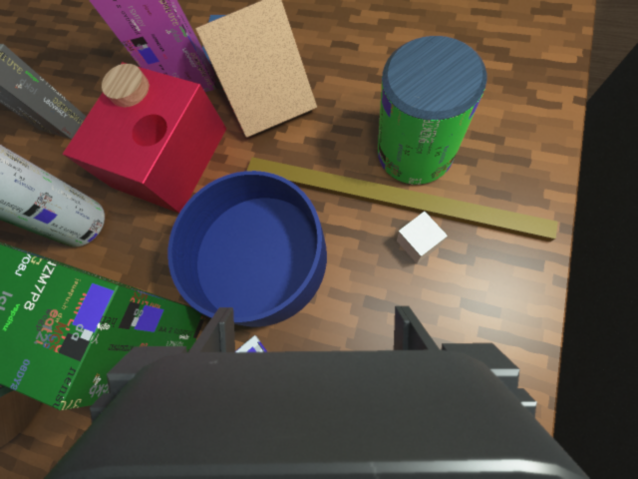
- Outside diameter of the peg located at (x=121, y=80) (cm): 3.8
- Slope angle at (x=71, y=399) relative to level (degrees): 90
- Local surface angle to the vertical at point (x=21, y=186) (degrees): 0
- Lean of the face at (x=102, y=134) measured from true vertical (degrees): 90
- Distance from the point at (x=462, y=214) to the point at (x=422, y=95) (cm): 12.1
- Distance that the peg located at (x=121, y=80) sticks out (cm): 1.2
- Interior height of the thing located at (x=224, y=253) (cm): 4.9
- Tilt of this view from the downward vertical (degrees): 19
